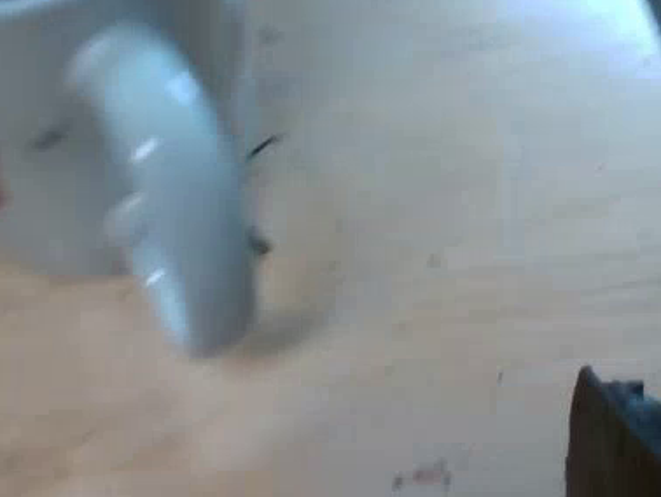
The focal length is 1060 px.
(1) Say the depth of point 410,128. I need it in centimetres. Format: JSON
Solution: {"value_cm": 29.2}
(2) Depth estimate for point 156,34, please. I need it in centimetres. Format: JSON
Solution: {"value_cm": 20.4}
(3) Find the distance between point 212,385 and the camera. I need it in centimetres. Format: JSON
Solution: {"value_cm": 25.6}
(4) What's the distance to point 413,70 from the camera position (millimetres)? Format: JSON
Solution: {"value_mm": 302}
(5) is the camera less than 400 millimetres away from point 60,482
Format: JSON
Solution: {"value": true}
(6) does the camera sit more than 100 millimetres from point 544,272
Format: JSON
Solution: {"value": true}
